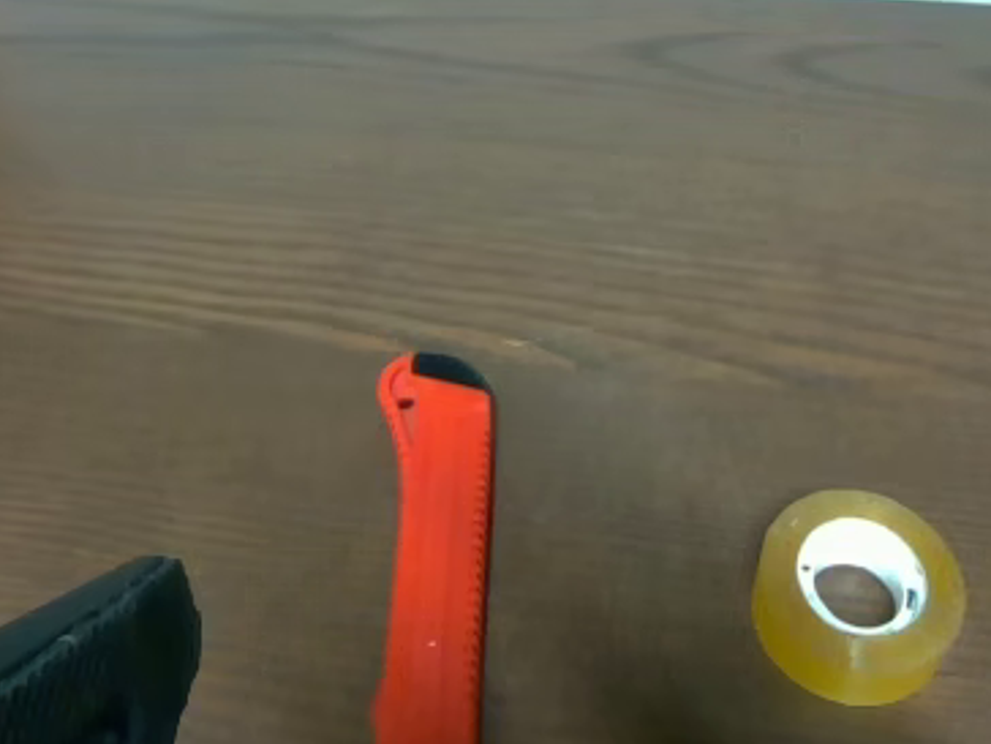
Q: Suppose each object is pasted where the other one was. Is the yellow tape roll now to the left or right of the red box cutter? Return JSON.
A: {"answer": "left"}
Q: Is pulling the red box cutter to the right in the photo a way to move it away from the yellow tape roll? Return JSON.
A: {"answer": "no"}
